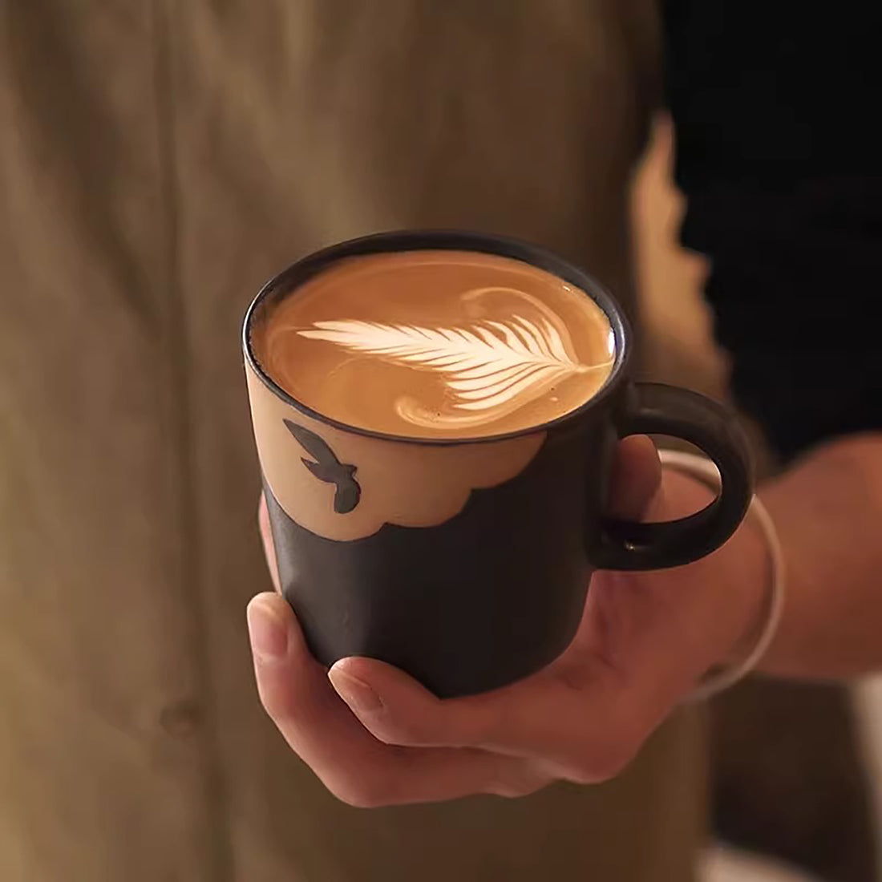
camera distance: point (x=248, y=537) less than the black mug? no
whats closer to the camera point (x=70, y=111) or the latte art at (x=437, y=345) latte art at (x=437, y=345)
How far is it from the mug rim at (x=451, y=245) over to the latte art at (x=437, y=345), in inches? 1.1
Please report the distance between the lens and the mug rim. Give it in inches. 17.1
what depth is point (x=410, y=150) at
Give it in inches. 20.0
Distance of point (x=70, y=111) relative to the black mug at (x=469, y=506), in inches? 7.1
